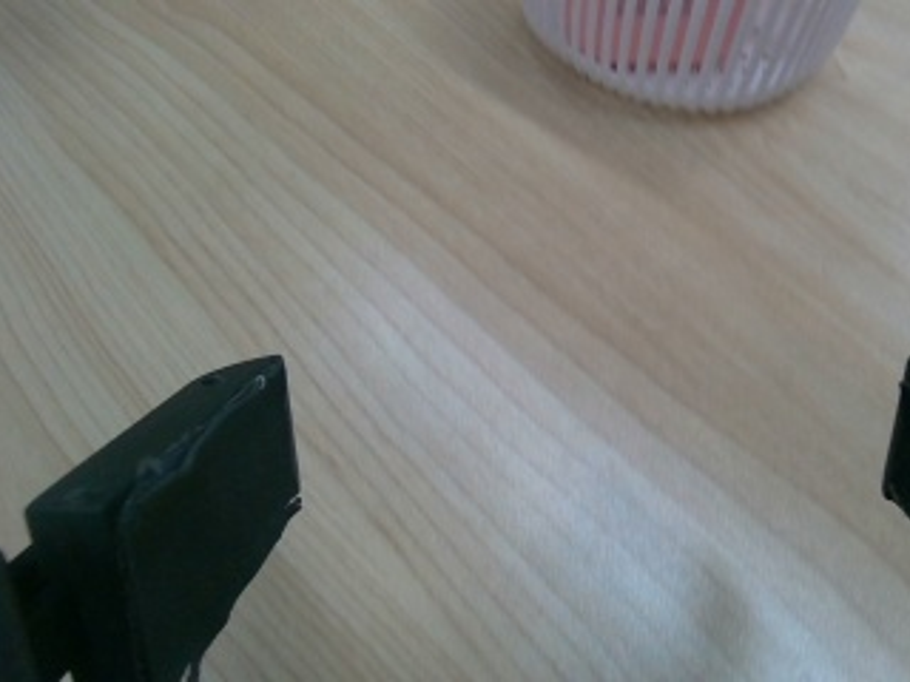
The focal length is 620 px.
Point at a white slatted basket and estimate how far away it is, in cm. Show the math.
Location: (700, 55)
Edges: (561, 55), (828, 55)
Span in the image = 828 − 561 = 267 px
True span ≈ 9.2 cm
Distance = focal length × true span ÷ span in the image = 620 × 9.2 ÷ 267 = 21.4 cm
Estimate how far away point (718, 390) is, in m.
0.163
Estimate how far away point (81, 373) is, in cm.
16.8
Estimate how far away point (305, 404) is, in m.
0.162
